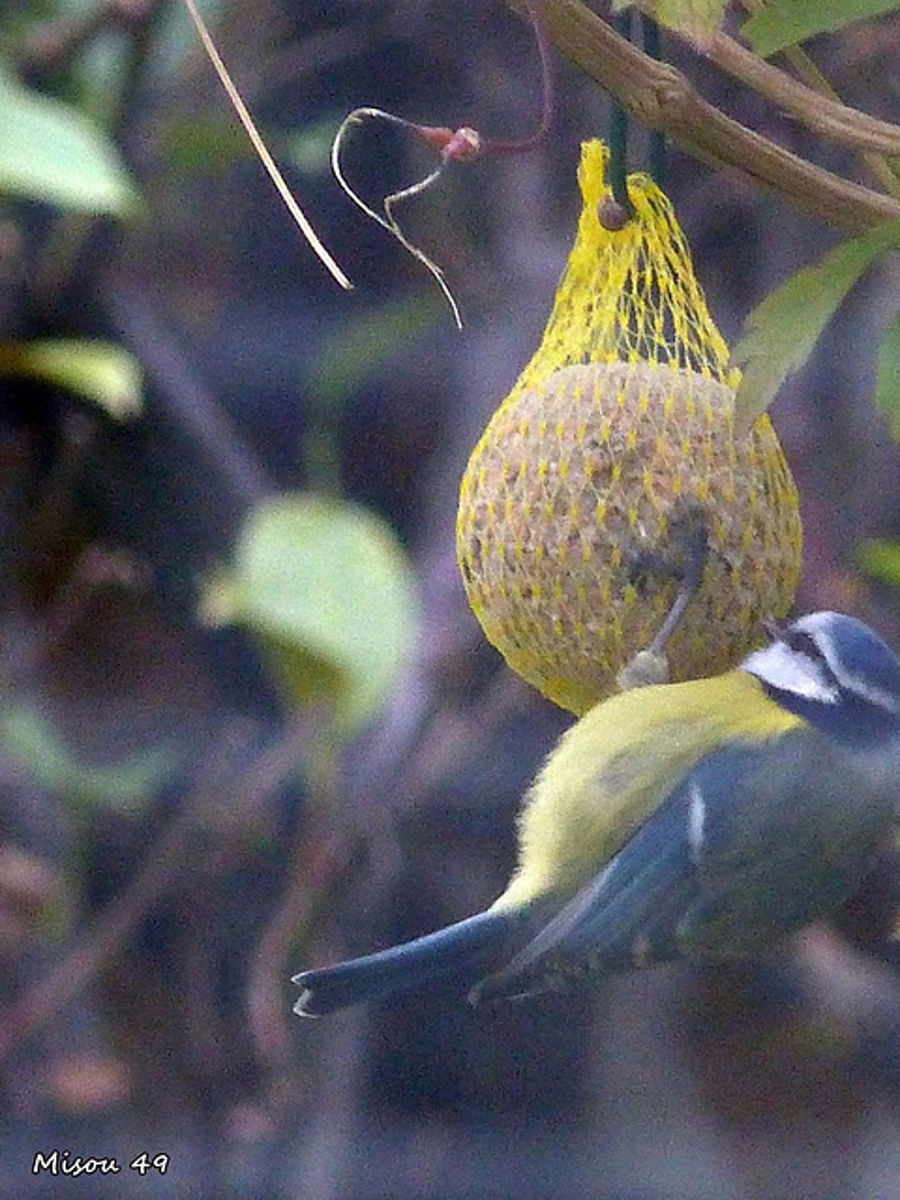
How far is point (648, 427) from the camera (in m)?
5.842
